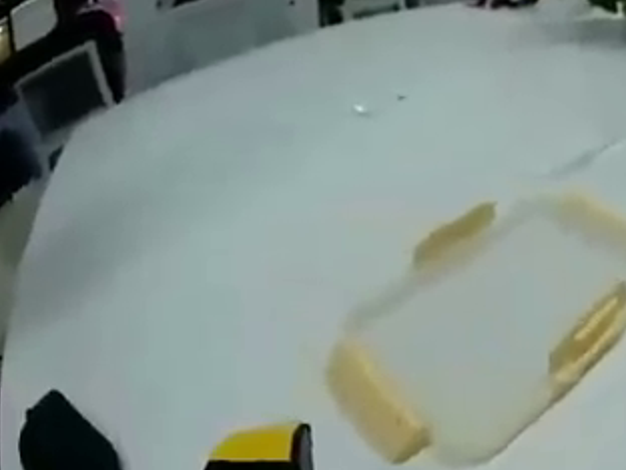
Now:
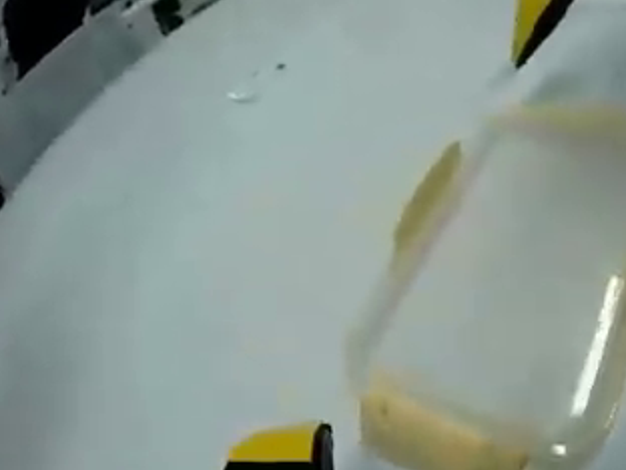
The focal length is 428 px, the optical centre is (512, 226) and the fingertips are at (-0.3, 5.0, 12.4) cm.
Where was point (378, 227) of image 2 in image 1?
[403, 241]
